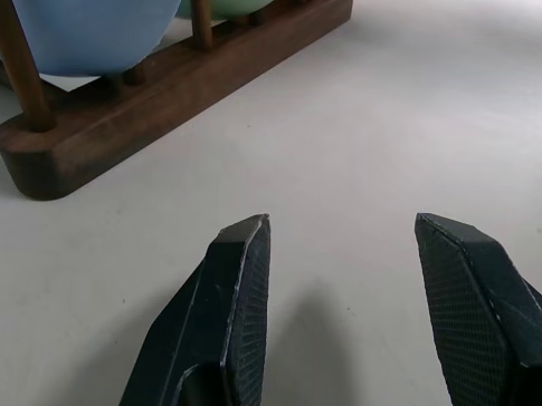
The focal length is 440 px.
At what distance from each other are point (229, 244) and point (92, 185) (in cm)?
9.4

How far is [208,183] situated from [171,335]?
103mm

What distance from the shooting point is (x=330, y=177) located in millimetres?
169

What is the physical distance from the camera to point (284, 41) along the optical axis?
21.7 centimetres

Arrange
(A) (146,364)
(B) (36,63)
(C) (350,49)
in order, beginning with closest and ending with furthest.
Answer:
(A) (146,364)
(B) (36,63)
(C) (350,49)

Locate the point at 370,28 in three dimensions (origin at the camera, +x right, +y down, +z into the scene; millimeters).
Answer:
(62, -109, 268)

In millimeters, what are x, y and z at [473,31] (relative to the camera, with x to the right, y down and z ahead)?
(131, -111, 272)

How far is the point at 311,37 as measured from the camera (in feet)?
0.778

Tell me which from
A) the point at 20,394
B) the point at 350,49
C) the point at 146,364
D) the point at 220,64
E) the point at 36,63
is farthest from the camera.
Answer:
the point at 350,49

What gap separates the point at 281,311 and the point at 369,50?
0.178 meters

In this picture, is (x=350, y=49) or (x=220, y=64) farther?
(x=350, y=49)

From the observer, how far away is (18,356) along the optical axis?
11.5cm

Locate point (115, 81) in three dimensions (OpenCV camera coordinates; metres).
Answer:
(-0.055, -0.044, 0.160)

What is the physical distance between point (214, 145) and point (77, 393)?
0.103m

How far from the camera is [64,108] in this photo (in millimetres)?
150

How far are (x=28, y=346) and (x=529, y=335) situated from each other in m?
0.115

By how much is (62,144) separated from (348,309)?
10.1 centimetres

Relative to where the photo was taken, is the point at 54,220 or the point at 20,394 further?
the point at 54,220

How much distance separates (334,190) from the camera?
0.164m

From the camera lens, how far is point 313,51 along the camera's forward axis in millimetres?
241

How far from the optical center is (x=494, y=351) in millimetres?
62

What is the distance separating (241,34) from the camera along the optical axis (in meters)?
0.196

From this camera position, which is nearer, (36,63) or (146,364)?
(146,364)
